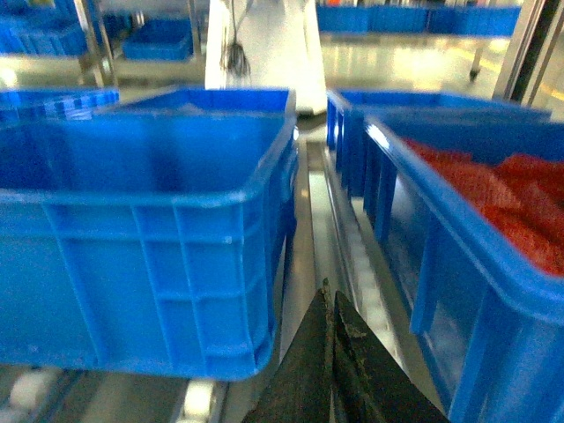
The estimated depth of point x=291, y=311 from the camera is 38.9 cm.
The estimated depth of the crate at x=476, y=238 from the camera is 21.4 cm.
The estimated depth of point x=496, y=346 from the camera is 21.4 cm.
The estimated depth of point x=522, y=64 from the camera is 88.8 cm.
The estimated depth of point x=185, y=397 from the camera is 29.7 cm.
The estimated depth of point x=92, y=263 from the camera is 25.6 cm.
